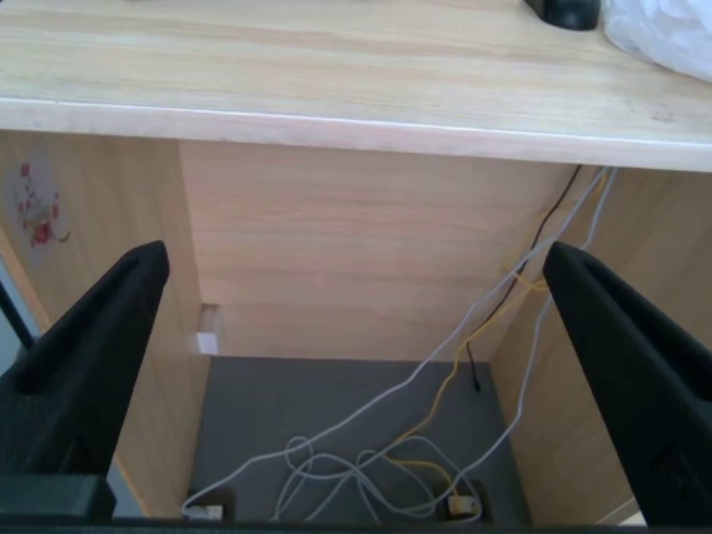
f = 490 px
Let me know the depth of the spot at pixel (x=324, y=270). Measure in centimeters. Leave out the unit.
101
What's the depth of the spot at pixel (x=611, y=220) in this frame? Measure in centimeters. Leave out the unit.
84
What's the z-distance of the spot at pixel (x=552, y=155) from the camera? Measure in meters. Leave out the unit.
0.30
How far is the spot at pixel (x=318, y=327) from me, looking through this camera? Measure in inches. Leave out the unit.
45
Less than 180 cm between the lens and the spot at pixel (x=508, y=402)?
Yes.
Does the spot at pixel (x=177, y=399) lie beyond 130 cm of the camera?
No.
